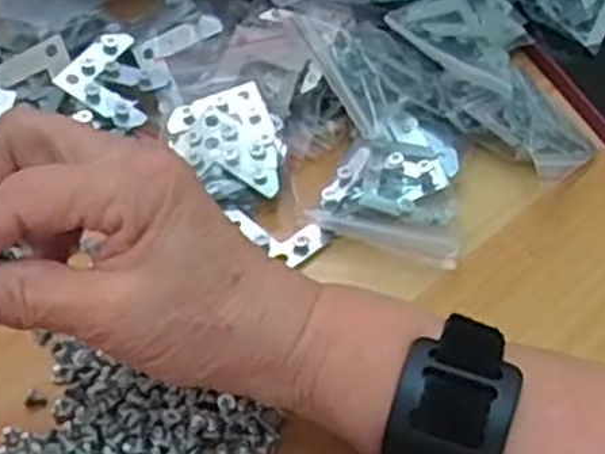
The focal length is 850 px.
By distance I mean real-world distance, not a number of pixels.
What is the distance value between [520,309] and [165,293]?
169 mm

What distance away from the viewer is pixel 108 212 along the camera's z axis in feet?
0.827

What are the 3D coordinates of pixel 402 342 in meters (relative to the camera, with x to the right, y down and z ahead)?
(0.032, 0.036, 0.264)

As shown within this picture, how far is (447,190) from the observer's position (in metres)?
0.385

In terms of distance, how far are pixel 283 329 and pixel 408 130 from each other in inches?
6.61

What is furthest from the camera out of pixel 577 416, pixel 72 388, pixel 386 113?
pixel 386 113

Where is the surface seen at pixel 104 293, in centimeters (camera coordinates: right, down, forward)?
(-5.7, 1.9, 25.3)

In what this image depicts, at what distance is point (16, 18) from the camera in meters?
0.449

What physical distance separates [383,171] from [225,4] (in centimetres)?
14.5

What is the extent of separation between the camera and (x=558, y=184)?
0.392 metres

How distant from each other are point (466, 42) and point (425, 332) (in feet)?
0.660

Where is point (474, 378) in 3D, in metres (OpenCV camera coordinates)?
(0.052, 0.046, 0.255)

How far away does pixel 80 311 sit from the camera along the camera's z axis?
0.252 m

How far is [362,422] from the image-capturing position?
0.859 feet

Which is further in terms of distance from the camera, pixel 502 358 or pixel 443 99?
pixel 443 99

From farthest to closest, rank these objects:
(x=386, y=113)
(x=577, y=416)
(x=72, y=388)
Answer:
1. (x=386, y=113)
2. (x=72, y=388)
3. (x=577, y=416)

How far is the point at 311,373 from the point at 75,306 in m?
0.073

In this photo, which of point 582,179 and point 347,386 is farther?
point 582,179

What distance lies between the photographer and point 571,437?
0.248m

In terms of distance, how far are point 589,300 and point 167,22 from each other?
25.5 centimetres

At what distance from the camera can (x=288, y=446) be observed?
312mm

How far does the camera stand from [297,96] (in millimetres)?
418

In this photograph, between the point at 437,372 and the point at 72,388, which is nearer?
the point at 437,372
